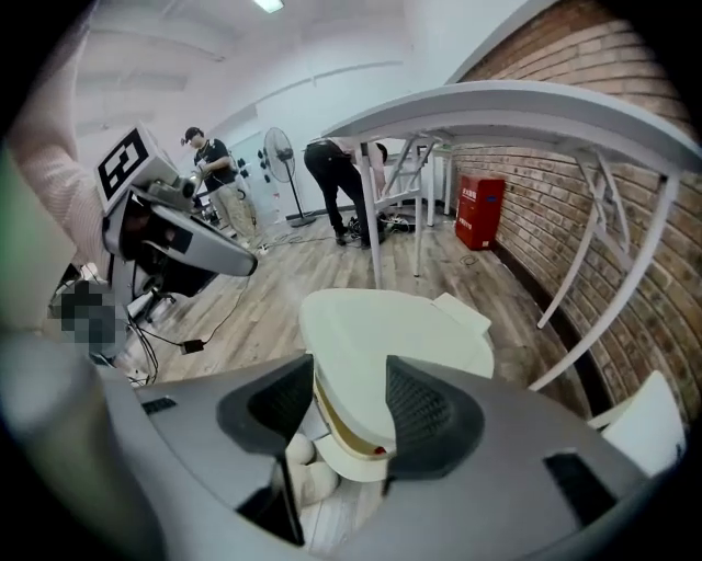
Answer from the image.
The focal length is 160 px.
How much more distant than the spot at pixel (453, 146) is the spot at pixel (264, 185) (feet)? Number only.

9

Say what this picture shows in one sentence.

A wide-angle view past a gripper's dark-padded jaws shows a pale object between them, in a room with a wood-look floor, a white table, a brick wall, a red box, a standing fan and people in the background.

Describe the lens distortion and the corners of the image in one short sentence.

The image has strong fisheye distortion, with dark, rounded corners.

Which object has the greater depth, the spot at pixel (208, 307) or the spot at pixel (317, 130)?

spot at pixel (317, 130)

